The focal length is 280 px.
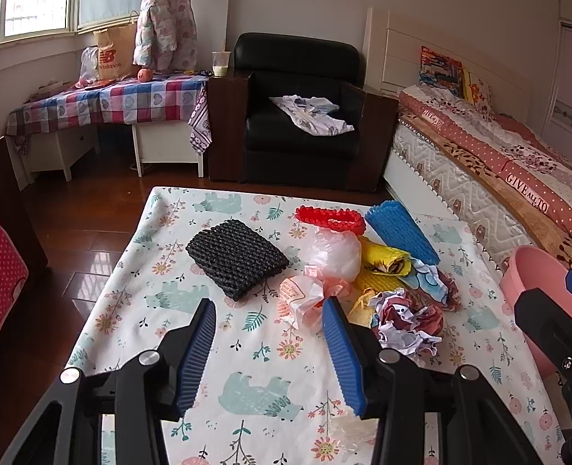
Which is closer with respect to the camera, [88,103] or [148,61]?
[88,103]

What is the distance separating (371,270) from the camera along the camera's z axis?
300 millimetres

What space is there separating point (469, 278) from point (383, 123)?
3.676 feet

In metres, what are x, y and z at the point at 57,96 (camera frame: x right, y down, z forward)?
(-1.263, -0.774, 1.034)

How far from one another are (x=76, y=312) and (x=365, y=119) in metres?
1.450

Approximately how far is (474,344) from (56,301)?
1128 mm

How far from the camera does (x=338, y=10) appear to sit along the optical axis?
1436 millimetres

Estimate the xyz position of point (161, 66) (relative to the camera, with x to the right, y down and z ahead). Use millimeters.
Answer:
(-732, -1005, 1348)

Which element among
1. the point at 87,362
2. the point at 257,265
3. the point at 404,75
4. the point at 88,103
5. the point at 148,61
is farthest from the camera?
the point at 404,75

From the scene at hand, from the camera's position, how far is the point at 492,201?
0.697m

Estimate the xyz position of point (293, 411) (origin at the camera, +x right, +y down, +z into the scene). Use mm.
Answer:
(8, 140, 187)

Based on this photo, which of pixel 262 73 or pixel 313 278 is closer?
pixel 313 278

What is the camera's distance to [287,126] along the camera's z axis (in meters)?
1.230

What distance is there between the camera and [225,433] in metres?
0.165

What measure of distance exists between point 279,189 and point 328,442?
1.292 metres

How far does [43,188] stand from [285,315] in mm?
1819

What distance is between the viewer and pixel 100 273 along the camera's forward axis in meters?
0.864

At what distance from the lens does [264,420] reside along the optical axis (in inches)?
7.05

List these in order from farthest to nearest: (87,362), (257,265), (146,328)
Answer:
(257,265) > (146,328) > (87,362)

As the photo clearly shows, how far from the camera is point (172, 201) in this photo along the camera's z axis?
0.378 meters

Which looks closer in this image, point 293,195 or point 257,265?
point 257,265

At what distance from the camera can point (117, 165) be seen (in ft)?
4.923

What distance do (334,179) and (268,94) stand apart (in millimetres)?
643
